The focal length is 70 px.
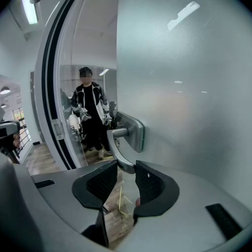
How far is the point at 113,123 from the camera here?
2.597 metres

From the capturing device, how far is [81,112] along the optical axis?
102.7 cm

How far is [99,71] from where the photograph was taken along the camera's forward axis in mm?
2518

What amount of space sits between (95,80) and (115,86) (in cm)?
93.6

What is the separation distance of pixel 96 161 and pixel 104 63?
3.445 meters

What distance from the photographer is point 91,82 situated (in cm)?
104.4

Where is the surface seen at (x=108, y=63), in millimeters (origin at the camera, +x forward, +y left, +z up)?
(2497, 717, 2589)

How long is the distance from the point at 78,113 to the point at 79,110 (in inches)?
2.54

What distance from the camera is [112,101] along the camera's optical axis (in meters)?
3.325

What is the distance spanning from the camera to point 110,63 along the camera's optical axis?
2.526 m

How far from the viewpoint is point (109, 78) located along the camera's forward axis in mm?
2841

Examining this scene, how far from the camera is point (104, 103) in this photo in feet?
4.269

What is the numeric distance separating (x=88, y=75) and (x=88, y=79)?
0.224ft

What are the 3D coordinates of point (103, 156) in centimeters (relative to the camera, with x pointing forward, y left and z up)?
(152.2, 49.9, -67.6)

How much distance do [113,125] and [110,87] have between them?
1772 millimetres

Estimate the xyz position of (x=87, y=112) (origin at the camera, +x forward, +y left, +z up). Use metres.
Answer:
(1.146, 0.636, 0.217)

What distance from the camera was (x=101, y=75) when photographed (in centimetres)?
261.6
